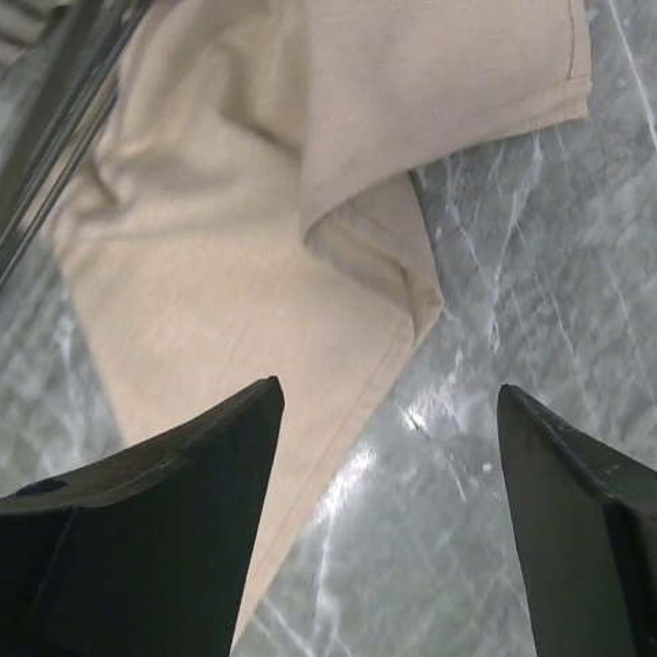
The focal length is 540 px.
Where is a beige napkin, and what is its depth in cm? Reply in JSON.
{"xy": [241, 240], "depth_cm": 25.7}
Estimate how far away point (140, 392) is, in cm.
26.9
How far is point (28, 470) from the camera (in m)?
0.272
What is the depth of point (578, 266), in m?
0.275
